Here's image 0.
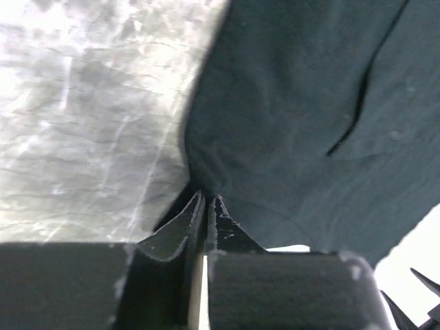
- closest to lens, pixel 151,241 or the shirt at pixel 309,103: pixel 151,241
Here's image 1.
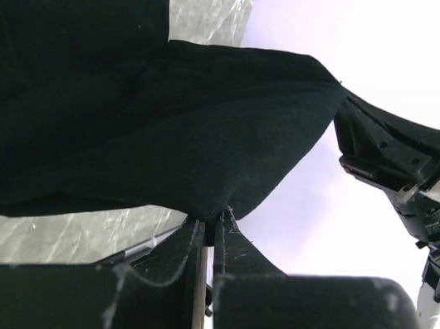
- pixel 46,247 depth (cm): 33.6
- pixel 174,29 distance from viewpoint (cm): 42.9
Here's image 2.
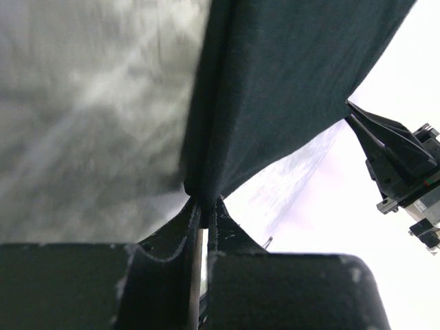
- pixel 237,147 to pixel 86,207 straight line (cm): 7.7
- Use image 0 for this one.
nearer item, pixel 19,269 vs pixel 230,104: pixel 19,269
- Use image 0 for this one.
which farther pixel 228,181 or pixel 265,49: pixel 228,181
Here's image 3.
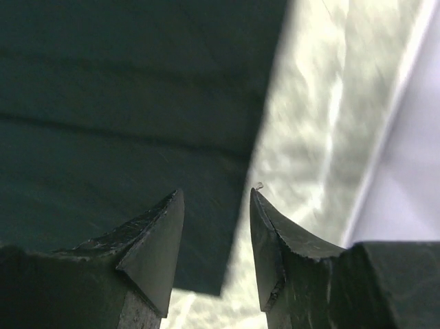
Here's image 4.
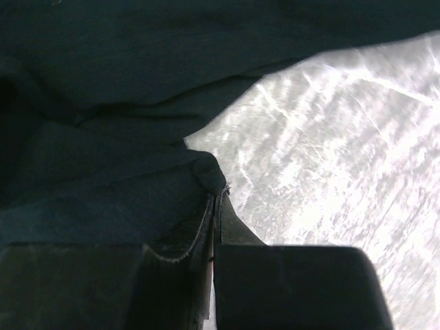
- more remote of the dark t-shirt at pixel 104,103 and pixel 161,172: pixel 161,172
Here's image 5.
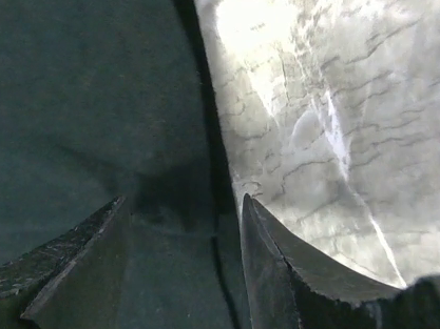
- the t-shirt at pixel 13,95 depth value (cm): 15.2
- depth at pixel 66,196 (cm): 16.6
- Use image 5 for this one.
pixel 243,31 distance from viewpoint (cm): 13.3
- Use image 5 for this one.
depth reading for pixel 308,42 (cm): 13.0
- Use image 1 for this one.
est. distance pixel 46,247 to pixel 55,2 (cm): 23.4
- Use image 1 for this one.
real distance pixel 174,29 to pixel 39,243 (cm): 30.2
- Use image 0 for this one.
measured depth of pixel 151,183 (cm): 14.8
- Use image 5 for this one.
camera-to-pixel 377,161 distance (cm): 14.1
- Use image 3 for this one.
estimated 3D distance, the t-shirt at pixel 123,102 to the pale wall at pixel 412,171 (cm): 21.3
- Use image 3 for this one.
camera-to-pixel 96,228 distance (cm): 22.3
